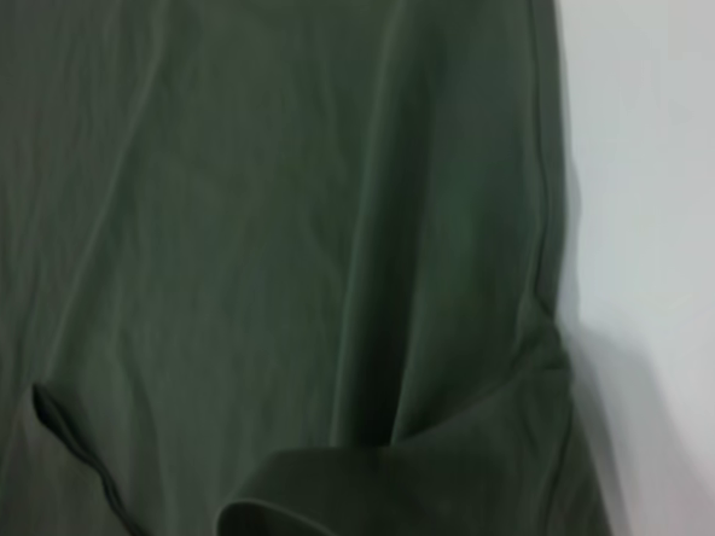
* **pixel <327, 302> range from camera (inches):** 12.6
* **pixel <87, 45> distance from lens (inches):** 18.6
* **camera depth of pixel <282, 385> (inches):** 12.9
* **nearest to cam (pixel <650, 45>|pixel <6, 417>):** pixel <650, 45>
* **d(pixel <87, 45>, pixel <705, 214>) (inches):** 15.2
